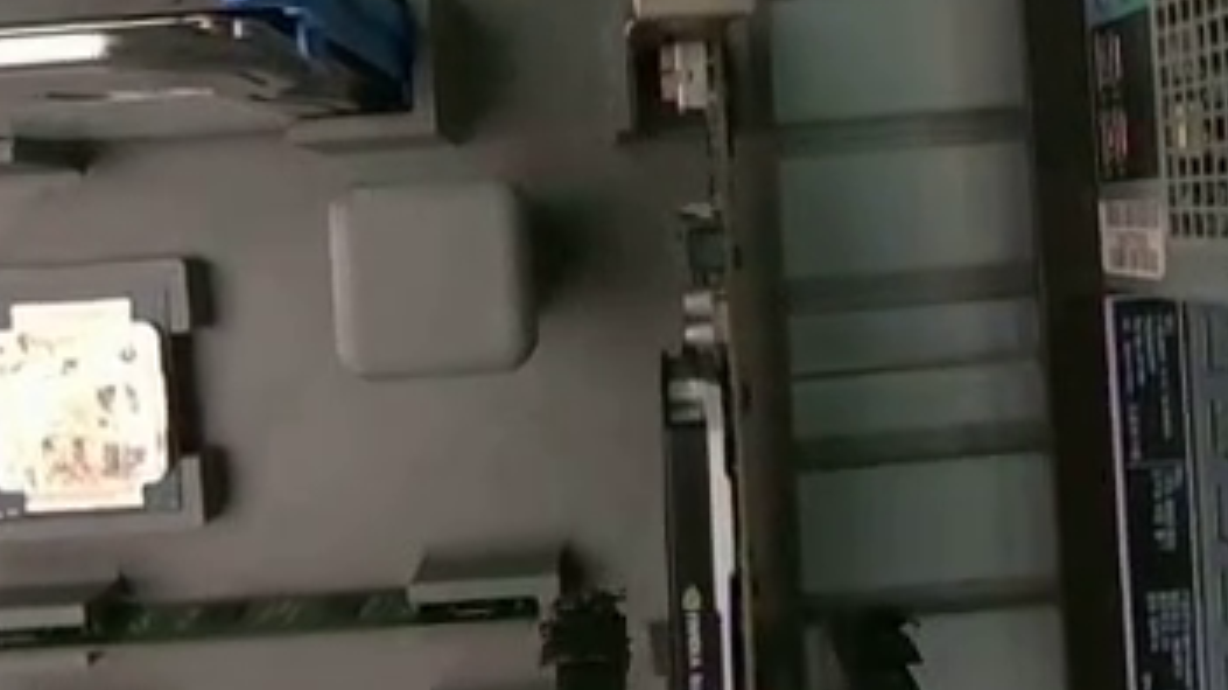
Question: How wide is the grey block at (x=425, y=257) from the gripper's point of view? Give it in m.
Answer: 0.029 metres.

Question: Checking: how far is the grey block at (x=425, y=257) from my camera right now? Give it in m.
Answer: 0.201 metres.

